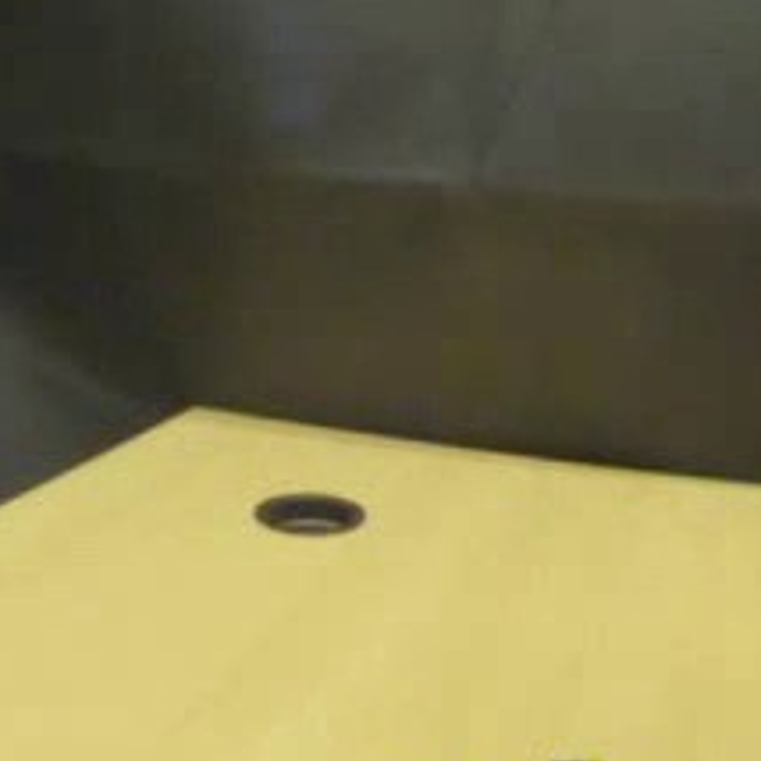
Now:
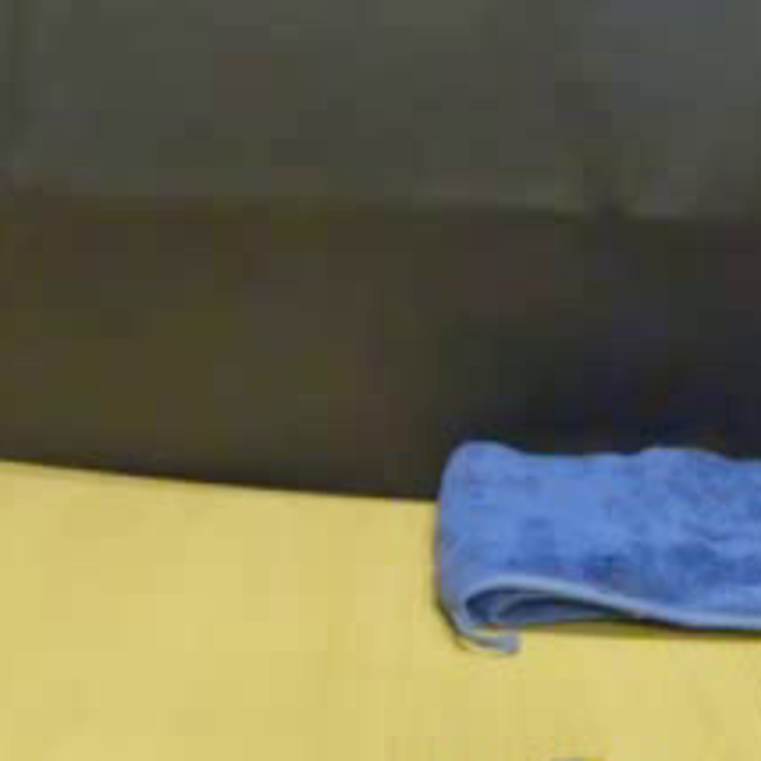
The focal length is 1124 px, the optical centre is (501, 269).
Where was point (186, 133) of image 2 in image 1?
[654, 141]
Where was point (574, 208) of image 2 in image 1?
out of view
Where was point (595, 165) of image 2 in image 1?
out of view
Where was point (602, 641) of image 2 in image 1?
out of view
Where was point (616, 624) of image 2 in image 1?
out of view
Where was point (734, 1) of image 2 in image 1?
out of view
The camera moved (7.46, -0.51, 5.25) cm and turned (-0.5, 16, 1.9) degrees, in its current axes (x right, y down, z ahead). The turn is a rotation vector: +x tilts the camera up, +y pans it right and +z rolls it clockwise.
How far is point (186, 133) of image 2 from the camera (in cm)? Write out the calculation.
In image 1: (654, 141)
Lens distortion: too large to triangulate
Depth ≈ 58.1 cm
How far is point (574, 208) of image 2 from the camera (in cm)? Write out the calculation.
In image 1: out of view, so can't triangulate
Depth ≈ 60.3 cm
